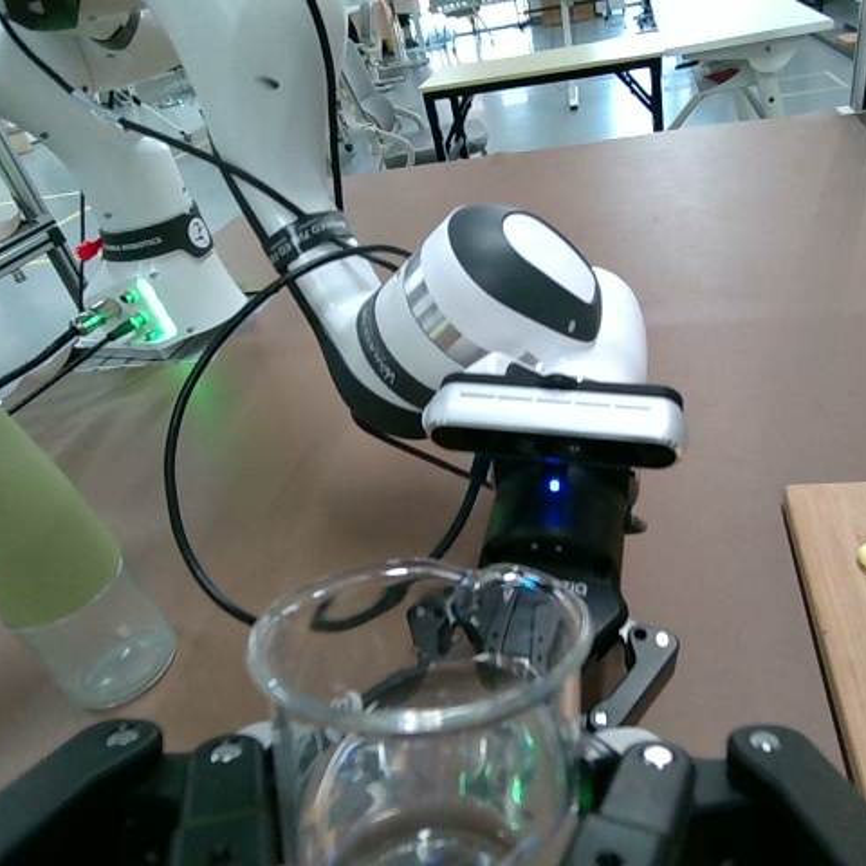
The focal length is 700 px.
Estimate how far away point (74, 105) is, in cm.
72.2
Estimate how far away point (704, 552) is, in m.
0.472
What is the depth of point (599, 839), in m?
0.090
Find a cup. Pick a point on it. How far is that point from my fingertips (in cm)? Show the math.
Where the fingertips would meet: at (460, 690), depth ≈ 16.4 cm
Cup: at (419, 681), depth ≈ 14.1 cm
Forward = object depth - fingertip depth = 14.1 - 16.4 = -2.3 cm
Right of the fingertips ≈ -0.7 cm
Down from the fingertips ≈ -1.0 cm
Distance = √(forward² + right² + down²) = √((-2.3)² + (-0.7)² + (-1.0)²) = 2.6 cm
